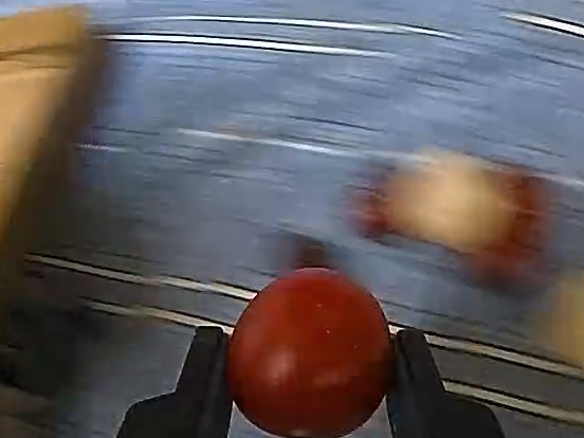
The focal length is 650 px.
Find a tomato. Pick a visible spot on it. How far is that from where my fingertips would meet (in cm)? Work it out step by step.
Where the fingertips would meet: pixel (306, 356), depth: about 12.9 cm
Tomato: pixel (310, 368), depth: about 10.6 cm
Ahead = object depth - fingertip depth = 10.6 - 12.9 = -2.3 cm
Right of the fingertips: about 0.0 cm
Down from the fingertips: about -0.4 cm
Total distance = sqrt(ahead^2 + right^2 + down^2) = sqrt((-2.3)^2 + 0.0^2 + (-0.4)^2) = 2.3 cm
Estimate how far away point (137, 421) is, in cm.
8.7
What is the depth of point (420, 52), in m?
0.277
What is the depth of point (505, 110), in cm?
24.8
